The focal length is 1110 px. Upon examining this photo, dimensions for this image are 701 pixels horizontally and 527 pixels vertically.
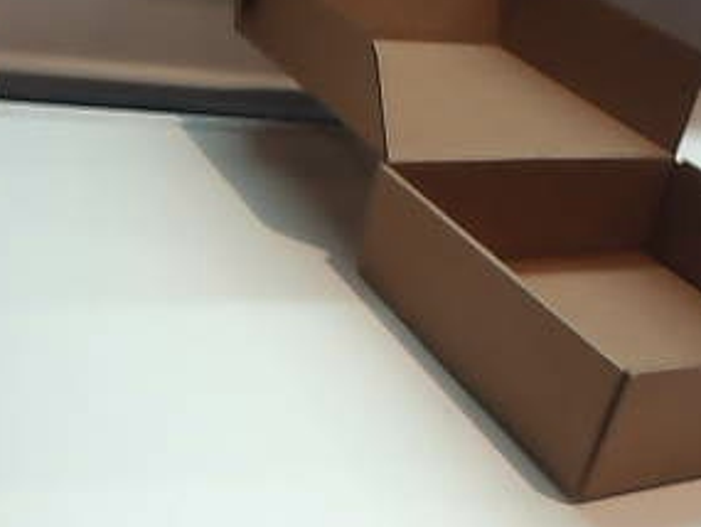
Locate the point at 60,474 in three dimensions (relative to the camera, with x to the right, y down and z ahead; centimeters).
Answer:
(-10.1, 7.3, 38.4)

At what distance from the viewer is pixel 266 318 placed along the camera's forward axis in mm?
504

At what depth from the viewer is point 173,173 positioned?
2.028 ft

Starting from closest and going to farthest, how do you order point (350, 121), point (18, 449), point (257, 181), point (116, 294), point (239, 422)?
point (18, 449), point (239, 422), point (116, 294), point (350, 121), point (257, 181)

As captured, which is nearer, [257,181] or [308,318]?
[308,318]

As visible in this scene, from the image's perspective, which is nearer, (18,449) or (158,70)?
(18,449)

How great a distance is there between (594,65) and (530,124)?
83mm

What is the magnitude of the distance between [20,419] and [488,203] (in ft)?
0.91

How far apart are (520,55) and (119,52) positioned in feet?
0.86

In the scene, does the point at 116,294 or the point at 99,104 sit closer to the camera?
the point at 116,294

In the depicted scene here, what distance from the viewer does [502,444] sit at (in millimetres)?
456

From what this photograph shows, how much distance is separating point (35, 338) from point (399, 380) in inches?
6.07

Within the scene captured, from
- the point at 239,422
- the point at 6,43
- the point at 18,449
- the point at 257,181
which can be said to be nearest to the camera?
the point at 18,449

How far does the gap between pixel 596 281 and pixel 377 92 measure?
6.76 inches

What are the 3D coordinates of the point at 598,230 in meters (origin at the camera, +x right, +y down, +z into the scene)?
(0.140, -0.019, 0.634)

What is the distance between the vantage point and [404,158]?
550 millimetres

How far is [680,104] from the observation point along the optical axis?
24.96 inches

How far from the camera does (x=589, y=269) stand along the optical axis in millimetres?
620

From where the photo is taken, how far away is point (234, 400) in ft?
1.46

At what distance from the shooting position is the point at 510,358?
457mm

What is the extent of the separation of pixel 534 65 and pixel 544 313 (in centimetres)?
33.7

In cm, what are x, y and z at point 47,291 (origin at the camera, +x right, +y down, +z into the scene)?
(-13.1, 1.2, 48.4)

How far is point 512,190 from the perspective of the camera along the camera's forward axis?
0.59 m
